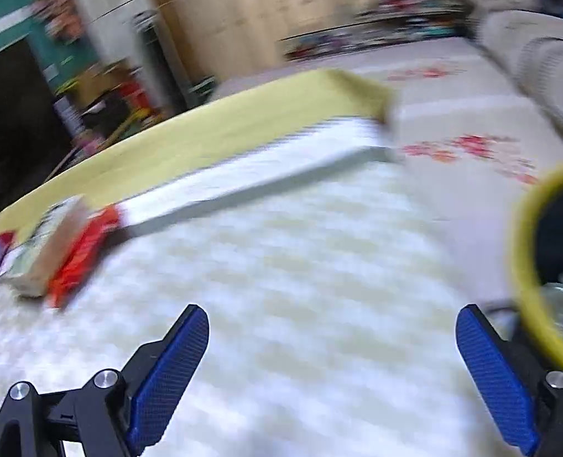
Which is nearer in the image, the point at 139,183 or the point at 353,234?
the point at 353,234

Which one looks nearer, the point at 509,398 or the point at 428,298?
the point at 509,398

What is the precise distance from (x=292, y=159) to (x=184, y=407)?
0.207 m

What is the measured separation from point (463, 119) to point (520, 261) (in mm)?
1189

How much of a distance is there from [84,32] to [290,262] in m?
2.829

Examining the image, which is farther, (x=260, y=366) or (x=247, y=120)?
(x=247, y=120)

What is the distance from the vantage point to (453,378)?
0.420 ft

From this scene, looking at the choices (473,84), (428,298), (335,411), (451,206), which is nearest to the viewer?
(335,411)

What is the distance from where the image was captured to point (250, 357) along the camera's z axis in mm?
172

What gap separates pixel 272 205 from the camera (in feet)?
0.834

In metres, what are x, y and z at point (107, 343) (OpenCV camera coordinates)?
(-0.130, 0.083, 0.215)

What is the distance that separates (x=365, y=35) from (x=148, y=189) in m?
2.331

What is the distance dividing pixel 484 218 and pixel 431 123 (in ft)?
1.818

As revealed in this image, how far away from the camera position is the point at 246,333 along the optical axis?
18.4 cm

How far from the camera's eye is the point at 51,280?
277 mm

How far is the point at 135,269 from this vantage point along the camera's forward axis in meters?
0.261

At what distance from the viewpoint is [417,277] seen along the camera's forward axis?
172 millimetres

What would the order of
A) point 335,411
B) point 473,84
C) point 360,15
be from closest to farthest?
point 335,411, point 473,84, point 360,15

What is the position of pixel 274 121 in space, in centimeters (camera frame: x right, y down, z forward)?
(-0.9, -10.8, 33.4)

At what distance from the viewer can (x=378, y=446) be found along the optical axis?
11.9cm

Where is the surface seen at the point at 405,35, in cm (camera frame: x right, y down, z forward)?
(82.2, -135.7, 197.4)

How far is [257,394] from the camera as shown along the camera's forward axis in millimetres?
156

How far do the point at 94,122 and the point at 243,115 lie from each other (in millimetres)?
2032
